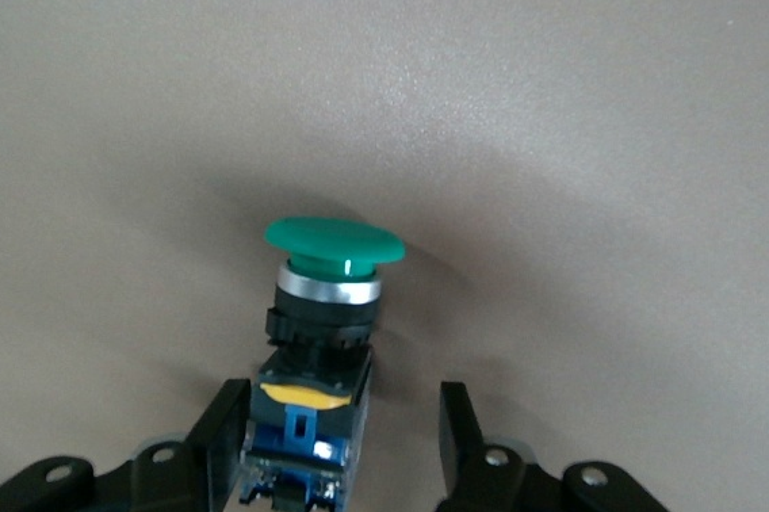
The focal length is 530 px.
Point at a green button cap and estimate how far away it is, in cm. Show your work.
Pixel: (331, 249)
Edge pixels: (274, 245), (404, 255)
Apparent size = sqrt((404 - 274)**2 + (255 - 245)**2) = 130 px
Real size ~ 3.5 cm
Distance from the camera = focal length * real size / apparent size = 530 * 3.5 / 130 = 14.3 cm
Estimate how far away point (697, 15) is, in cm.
15.1
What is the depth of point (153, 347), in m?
0.18
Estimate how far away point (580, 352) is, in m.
0.16
